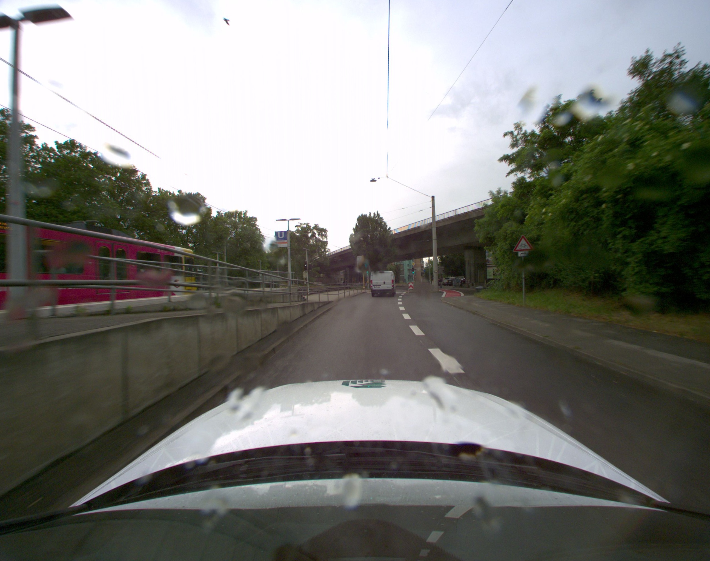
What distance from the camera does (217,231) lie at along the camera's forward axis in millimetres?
39188

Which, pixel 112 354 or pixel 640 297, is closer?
pixel 112 354

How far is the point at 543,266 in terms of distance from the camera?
1296cm

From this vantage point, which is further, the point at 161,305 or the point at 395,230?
the point at 395,230

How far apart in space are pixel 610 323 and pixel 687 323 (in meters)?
1.32

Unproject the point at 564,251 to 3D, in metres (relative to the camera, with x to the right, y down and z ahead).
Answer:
(8.24, -1.07, 10.71)

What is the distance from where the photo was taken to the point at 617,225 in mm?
7226

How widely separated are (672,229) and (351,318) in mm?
8828

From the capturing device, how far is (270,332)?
683 centimetres

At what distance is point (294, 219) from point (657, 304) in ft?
49.0

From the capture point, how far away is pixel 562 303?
9.97 meters

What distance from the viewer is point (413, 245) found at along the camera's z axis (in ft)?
163

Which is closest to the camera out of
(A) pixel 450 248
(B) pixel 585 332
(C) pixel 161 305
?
(C) pixel 161 305

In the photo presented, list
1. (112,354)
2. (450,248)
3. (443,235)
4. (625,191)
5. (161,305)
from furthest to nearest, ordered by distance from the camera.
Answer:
1. (450,248)
2. (443,235)
3. (625,191)
4. (161,305)
5. (112,354)

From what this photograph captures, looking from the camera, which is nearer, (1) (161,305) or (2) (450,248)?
(1) (161,305)

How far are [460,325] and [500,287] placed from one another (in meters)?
12.7

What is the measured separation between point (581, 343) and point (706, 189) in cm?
389

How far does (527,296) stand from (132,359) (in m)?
14.9

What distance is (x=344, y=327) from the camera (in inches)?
334

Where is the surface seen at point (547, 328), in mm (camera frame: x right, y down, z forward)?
(5107, 1321, 7235)

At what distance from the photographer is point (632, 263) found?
6.59 metres

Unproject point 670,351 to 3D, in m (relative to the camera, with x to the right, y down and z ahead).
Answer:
(5.49, 1.26, 4.69)

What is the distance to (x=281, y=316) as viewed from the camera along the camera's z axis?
25.4ft
